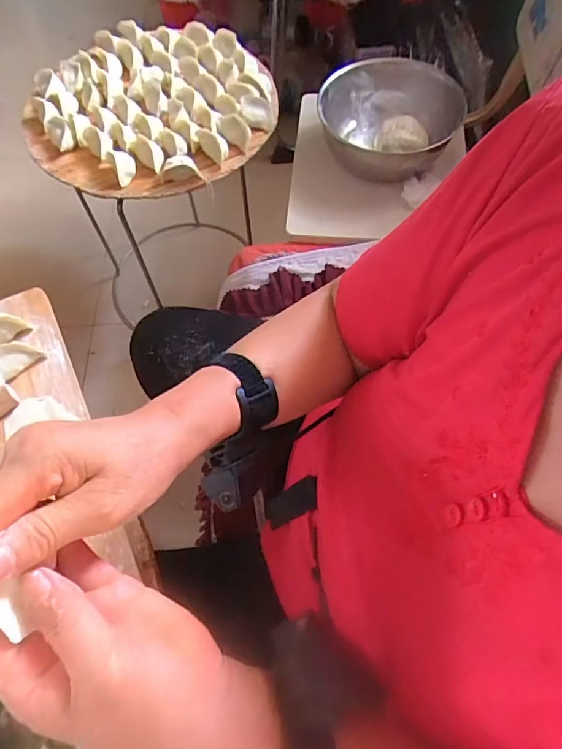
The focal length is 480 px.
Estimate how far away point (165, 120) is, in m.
0.761
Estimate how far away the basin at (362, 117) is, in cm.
78.3
